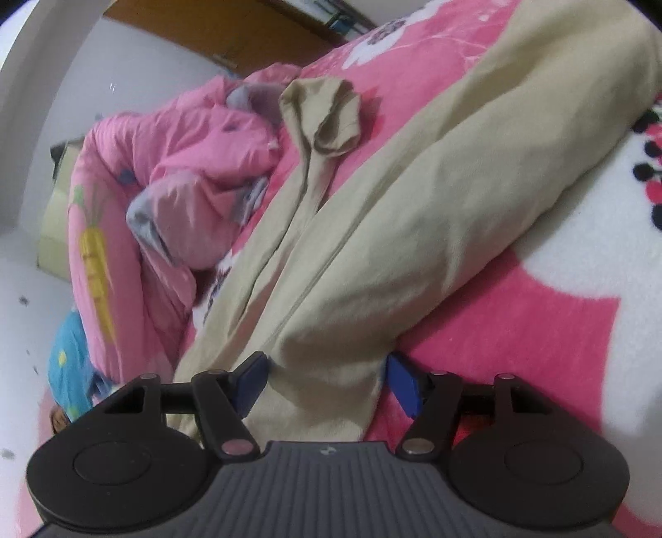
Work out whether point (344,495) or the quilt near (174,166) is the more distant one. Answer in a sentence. Of point (344,495) and the quilt near (174,166), the one with the larger depth is the quilt near (174,166).
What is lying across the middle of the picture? A long piece of beige fabric
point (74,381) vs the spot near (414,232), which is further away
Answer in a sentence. Of point (74,381) and the spot near (414,232), the more remote from the camera is point (74,381).
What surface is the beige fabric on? It is lying on a pink and white patterned cloth, like a bed covering.
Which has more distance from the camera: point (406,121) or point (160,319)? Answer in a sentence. Ranking point (160,319) and point (406,121) by depth, the farther comes out as point (160,319).
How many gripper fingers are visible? Two
